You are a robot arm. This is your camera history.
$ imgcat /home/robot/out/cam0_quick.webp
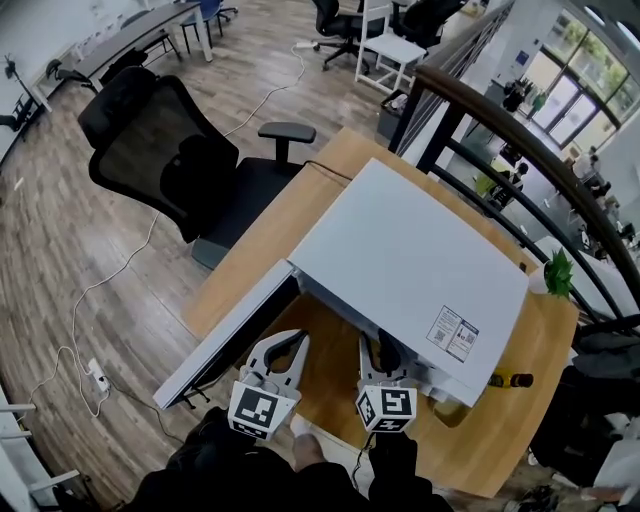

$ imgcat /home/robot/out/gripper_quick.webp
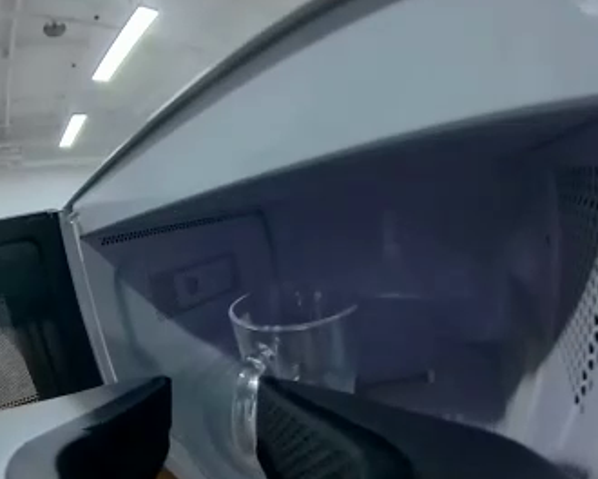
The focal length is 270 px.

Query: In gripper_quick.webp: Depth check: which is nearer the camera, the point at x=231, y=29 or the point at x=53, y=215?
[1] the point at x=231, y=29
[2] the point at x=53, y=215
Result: 2
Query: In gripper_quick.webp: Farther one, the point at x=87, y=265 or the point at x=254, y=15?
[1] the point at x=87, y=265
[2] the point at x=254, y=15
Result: 2
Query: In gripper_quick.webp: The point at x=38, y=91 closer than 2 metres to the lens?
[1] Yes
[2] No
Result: 2
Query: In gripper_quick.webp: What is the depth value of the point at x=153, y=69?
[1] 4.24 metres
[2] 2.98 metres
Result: 1
